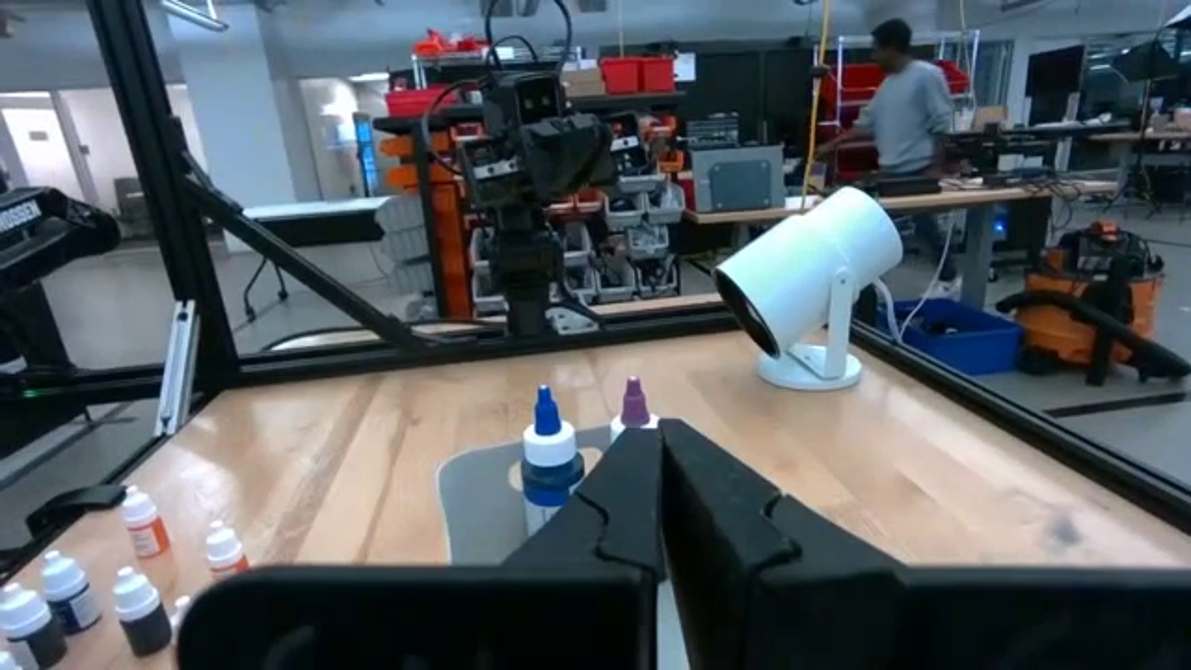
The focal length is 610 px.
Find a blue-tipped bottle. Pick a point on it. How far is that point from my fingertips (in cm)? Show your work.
Where the fingertips would meet: at (657, 442), depth ≈ 10.9 cm
Blue-tipped bottle: at (551, 462), depth ≈ 31.5 cm
Forward = object depth - fingertip depth = 31.5 - 10.9 = 20.6 cm
Right of the fingertips ≈ -3.5 cm
Down from the fingertips ≈ 4.6 cm
Total distance = √(forward² + right² + down²) = √(20.6² + (-3.5)² + 4.6²) = 21.4 cm
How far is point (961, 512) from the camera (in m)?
0.388
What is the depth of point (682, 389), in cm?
60.4
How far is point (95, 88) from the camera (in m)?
3.913
